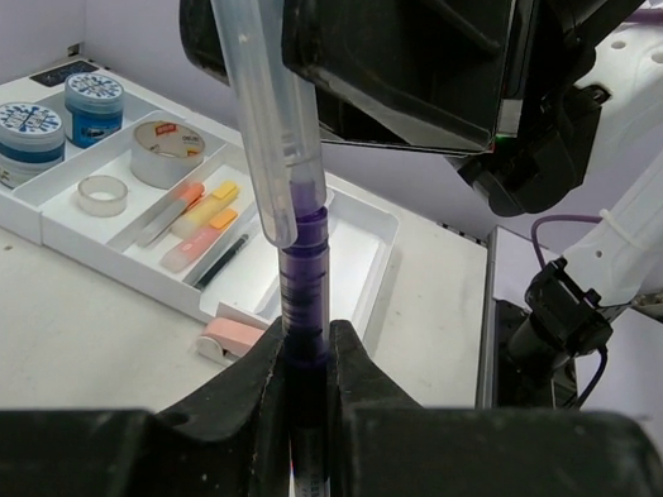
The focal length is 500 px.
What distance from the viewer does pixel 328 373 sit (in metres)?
0.100

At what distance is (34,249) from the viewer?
47.3 cm

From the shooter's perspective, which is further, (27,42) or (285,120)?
(27,42)

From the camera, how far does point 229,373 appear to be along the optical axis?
0.098 meters

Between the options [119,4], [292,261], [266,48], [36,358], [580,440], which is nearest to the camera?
[580,440]

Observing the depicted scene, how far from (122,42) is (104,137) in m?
0.295

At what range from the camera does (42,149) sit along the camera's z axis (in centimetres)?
50.2

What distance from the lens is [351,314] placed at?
0.557 m

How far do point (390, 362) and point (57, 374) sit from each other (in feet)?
1.016

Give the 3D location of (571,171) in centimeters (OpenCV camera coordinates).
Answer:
(12.0, -3.9, 24.9)

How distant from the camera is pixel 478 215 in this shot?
0.800 meters

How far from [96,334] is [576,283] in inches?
17.66

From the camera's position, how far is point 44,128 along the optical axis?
502 millimetres

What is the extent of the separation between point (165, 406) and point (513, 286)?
49.5 centimetres

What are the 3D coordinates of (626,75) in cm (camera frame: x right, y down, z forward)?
(15.2, -8.9, 25.8)

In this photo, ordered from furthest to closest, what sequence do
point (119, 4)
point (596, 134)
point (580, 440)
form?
point (119, 4)
point (596, 134)
point (580, 440)

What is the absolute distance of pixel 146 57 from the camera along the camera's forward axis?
81.8 cm

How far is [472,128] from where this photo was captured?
0.382 feet

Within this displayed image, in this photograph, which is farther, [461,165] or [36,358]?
[36,358]

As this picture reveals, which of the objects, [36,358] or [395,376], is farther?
[395,376]

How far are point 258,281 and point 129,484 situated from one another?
20.09 inches

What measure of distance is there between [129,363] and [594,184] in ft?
2.222

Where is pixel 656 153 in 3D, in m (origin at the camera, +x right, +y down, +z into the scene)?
(0.455, -0.133, 0.696)
